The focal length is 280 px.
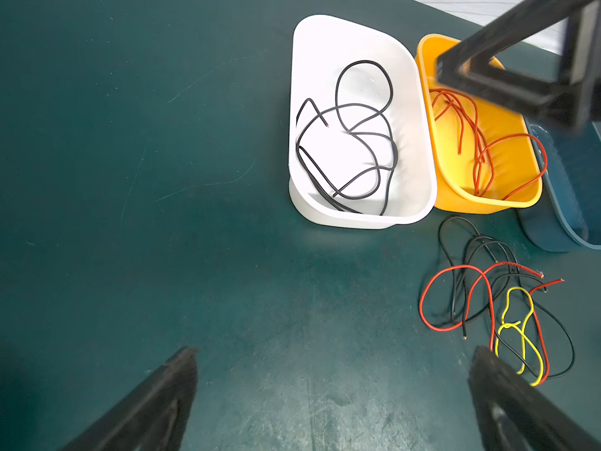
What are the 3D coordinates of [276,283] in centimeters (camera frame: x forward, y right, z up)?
(28.9, -2.2, -5.5)

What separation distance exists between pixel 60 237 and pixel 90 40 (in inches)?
8.28

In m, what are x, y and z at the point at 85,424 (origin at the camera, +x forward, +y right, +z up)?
(0.235, -0.159, -0.139)

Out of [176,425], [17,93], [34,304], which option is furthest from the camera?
[17,93]

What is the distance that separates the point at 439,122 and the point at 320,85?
0.193 m

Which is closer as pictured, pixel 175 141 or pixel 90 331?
pixel 90 331

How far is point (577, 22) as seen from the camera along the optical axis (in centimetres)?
9.8

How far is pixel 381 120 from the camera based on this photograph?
0.372 m

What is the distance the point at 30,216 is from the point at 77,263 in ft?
0.183

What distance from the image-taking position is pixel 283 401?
262 mm

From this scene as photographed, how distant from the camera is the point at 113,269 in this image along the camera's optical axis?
0.872 ft

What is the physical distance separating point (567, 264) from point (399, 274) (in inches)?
11.66

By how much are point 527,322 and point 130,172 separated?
0.498 meters

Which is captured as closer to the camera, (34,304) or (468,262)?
(34,304)

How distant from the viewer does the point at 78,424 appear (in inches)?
9.21

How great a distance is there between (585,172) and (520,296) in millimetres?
251

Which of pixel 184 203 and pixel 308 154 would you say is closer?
pixel 184 203

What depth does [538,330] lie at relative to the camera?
0.335 meters

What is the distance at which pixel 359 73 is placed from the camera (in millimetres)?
377

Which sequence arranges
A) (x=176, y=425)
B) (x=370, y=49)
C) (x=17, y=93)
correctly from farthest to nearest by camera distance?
(x=370, y=49)
(x=17, y=93)
(x=176, y=425)

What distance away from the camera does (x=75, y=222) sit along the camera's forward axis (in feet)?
0.889

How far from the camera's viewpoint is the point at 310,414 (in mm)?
263

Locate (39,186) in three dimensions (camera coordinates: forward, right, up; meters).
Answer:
(0.273, -0.230, 0.033)
